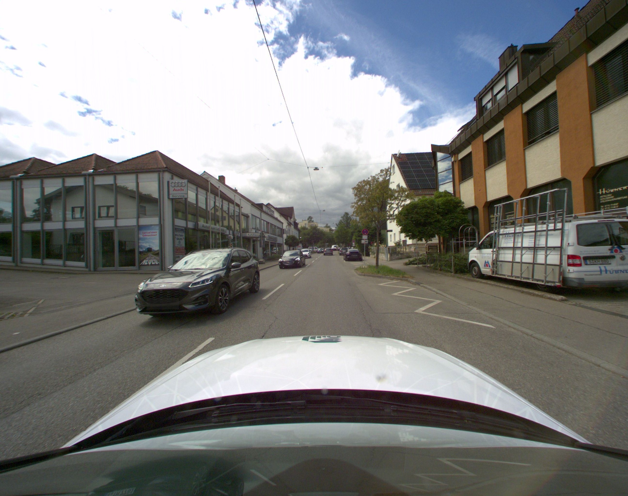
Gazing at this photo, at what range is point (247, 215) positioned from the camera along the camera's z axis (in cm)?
3086

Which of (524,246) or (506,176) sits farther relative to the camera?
(506,176)

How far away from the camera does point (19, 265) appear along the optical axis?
1529 centimetres

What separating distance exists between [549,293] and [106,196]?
3568cm

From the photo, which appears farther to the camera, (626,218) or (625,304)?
(626,218)

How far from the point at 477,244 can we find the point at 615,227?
344 cm

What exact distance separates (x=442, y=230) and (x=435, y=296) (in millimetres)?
6849

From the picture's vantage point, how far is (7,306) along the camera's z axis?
6524 mm

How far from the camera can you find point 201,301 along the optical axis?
531cm

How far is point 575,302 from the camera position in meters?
5.37

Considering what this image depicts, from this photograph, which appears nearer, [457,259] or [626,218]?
[626,218]

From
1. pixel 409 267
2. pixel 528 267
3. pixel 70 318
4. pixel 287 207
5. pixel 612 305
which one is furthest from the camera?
pixel 287 207

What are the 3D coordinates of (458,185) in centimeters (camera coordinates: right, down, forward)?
(886, -381, 1491)

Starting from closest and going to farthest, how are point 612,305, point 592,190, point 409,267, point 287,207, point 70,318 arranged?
point 612,305 → point 70,318 → point 592,190 → point 409,267 → point 287,207

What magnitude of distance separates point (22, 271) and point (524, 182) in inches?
1045

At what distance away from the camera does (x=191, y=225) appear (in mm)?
17760

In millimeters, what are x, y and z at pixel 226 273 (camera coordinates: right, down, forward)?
(-2405, 700, 6163)

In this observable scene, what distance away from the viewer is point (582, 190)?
7.60m

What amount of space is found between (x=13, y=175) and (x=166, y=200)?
411 inches

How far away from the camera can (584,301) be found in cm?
534

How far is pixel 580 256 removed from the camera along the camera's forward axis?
5635 millimetres

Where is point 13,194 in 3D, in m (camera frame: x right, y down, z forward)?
(-20.26, -3.41, 15.64)

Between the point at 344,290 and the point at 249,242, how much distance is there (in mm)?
25170
